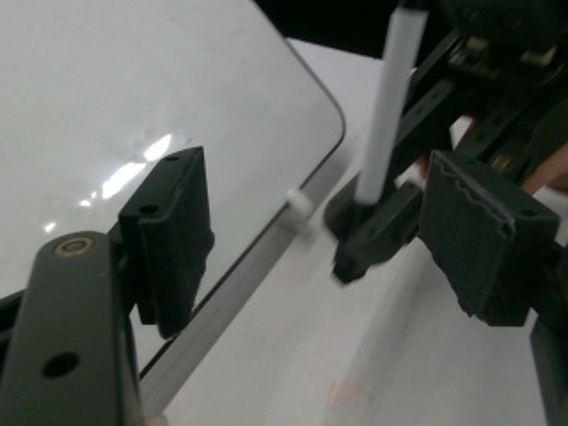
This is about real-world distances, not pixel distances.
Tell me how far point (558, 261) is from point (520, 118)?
10.5cm

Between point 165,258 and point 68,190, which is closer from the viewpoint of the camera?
point 165,258

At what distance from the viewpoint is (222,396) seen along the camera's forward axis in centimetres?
21.7

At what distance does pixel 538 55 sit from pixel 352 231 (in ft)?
0.345

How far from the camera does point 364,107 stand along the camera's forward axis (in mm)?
425

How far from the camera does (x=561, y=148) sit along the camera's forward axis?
0.169 metres

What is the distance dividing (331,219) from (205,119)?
131 millimetres

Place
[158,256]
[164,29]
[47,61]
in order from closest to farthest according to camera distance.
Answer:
[158,256], [47,61], [164,29]

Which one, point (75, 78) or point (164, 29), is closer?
point (75, 78)

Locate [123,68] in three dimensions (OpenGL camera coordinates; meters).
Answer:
(-0.099, 0.089, -0.238)

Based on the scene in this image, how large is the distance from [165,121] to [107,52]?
0.053 meters

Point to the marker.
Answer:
[386, 107]

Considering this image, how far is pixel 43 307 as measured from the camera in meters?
0.061

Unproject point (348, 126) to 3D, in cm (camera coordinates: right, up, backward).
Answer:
(6.7, 8.9, -39.9)

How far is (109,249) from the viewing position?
0.075m

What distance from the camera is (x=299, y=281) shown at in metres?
0.270

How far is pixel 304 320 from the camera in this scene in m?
0.249

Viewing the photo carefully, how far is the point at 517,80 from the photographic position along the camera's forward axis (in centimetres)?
16.0
